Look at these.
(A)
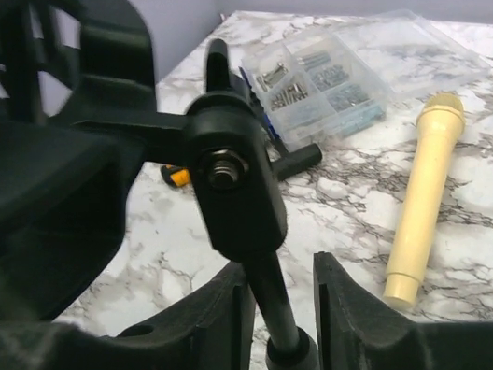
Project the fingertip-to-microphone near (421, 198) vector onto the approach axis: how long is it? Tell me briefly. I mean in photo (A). Looks like 5.6 in.
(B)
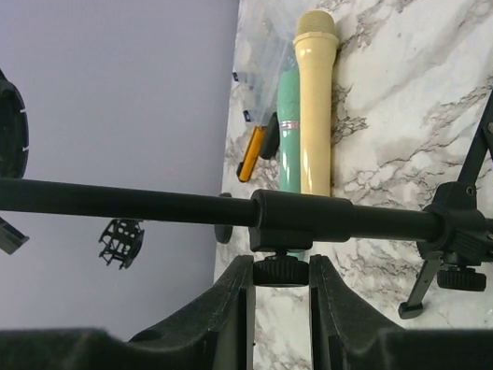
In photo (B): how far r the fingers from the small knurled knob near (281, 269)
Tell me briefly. My estimate: 0.6 in.
